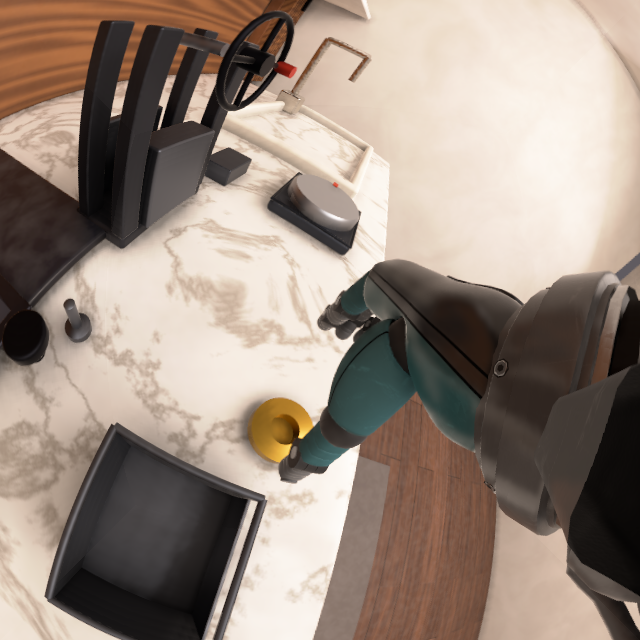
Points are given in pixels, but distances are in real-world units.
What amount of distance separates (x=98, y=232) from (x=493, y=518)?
106.95 inches

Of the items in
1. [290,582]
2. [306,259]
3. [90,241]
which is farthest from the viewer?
[306,259]

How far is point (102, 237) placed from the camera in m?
0.246

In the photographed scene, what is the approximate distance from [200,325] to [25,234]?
0.873 feet

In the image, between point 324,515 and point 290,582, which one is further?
point 324,515

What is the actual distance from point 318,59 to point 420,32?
0.727 m

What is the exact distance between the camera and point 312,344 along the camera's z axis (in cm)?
34.9

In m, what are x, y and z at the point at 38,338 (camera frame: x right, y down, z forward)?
(-0.222, 0.015, 0.133)

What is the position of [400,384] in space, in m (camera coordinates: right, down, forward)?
(0.027, 0.021, 0.086)

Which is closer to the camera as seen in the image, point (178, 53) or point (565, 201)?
point (178, 53)

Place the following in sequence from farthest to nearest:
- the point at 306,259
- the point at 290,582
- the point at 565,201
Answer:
1. the point at 565,201
2. the point at 306,259
3. the point at 290,582

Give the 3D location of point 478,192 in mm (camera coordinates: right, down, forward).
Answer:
(993, -799, 1386)

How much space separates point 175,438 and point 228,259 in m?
0.237

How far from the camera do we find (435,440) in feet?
5.346

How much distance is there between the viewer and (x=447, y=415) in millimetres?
63

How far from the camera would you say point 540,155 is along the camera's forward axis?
3.479ft

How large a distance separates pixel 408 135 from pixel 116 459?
1.753m

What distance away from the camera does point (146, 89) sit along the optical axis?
0.435 feet

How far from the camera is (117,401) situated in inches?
7.60

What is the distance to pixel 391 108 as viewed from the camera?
3.872 feet

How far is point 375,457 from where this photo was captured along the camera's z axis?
1336 mm

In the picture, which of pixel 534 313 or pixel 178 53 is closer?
pixel 534 313

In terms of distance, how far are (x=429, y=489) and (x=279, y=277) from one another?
1.671 m
